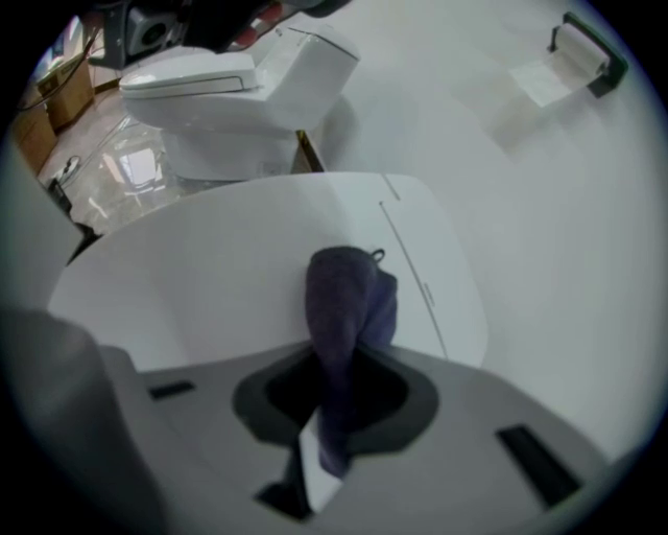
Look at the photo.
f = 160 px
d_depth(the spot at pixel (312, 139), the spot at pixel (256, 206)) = 64 cm
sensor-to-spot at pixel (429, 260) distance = 20 cm
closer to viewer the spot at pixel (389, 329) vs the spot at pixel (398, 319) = the spot at pixel (389, 329)
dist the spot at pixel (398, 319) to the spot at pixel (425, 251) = 11 cm
